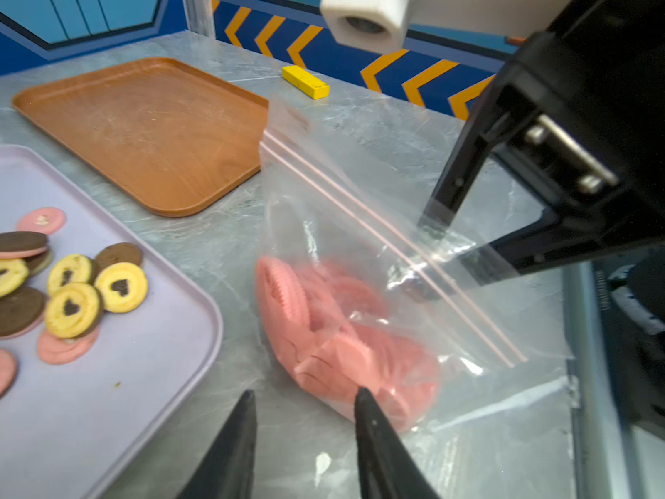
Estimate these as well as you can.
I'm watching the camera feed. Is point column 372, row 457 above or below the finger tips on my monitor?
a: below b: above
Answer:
a
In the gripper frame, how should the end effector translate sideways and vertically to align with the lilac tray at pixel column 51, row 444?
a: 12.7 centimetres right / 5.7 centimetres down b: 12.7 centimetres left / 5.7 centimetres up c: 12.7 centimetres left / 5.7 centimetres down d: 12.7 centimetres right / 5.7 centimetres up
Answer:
c
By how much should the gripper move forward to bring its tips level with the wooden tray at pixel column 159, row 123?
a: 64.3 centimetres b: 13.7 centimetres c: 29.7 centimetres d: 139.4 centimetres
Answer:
c
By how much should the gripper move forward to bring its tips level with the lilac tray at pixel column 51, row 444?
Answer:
2.0 centimetres
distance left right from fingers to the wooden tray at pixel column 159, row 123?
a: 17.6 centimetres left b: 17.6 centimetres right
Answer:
a
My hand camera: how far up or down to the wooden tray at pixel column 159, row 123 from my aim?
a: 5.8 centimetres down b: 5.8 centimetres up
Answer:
b
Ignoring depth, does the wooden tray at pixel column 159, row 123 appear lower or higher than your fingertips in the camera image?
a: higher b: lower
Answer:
a
